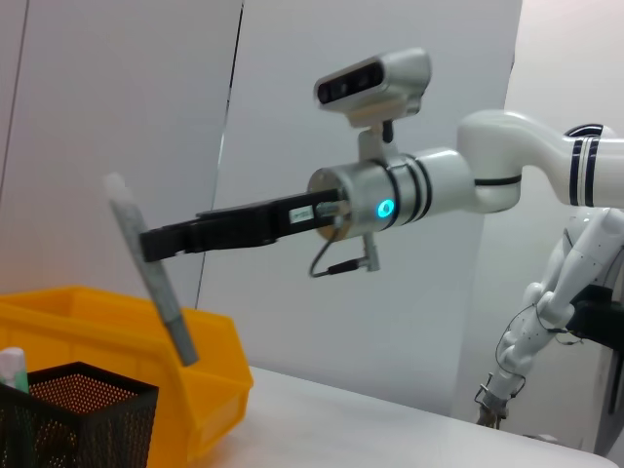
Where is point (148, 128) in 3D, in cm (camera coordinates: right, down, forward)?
(-19.0, -13.1, 72.4)

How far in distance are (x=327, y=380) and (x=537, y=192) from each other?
6.040 feet

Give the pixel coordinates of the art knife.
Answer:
(153,277)

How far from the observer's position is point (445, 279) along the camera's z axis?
84.3 cm

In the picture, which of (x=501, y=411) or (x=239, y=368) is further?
(x=501, y=411)

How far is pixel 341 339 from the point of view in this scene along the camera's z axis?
0.872m

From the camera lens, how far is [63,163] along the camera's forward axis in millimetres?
597

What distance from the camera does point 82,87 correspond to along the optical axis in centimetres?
60.6

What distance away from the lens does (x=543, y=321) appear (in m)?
1.850

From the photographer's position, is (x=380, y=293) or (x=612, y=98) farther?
(x=612, y=98)

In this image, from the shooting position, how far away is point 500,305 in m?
2.466

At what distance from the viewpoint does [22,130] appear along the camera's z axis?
540 millimetres

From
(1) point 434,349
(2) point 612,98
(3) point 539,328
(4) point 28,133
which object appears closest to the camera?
(4) point 28,133

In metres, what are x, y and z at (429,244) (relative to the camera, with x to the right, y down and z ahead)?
(0.176, 0.012, 0.846)

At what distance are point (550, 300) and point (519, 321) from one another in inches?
6.29

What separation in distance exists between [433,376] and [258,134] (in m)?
0.437

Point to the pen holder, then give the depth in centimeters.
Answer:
(78, 414), 33.2 centimeters

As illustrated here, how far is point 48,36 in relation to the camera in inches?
21.75

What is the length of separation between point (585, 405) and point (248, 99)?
68.69 inches
